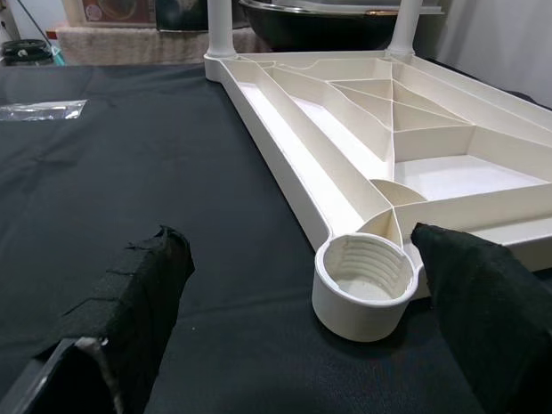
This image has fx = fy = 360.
### How far away from the viewer does the threaded corner socket at 363,273 sit in centimetres?
21 centimetres

### The threaded corner socket at 363,273 to the spot at 154,111, how far in centimetres?
36 centimetres

### distance from camera to the spot at 430,52 in centimetres?
77 centimetres

### what is distance of the spot at 323,196 to the camera
Measure in centimetres.
30 centimetres

### Tell me the distance between the camera and the spot at 357,403. Measure in centimetres.
17 centimetres

### the depth at the spot at 154,111 in centimetres?
46 centimetres

### How much is the distance from the spot at 323,196 to the spot at 335,207 in centimetres?
2 centimetres

